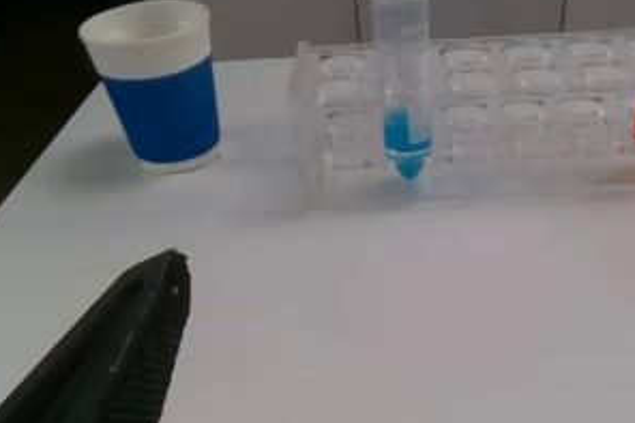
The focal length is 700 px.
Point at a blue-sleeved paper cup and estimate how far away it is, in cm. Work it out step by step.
Location: (166, 114)
Opposite edges: (142, 3), (157, 170)
Size in pixels = √((157 − 142)² + (170 − 3)²) = 168 px
Actual size ≈ 10.6 cm
Distance from the camera = focal length × actual size ÷ size in pixels = 700 × 10.6 ÷ 168 = 44.2 cm
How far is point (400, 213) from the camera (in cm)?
41.2
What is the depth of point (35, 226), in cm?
42.5
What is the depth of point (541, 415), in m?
0.292
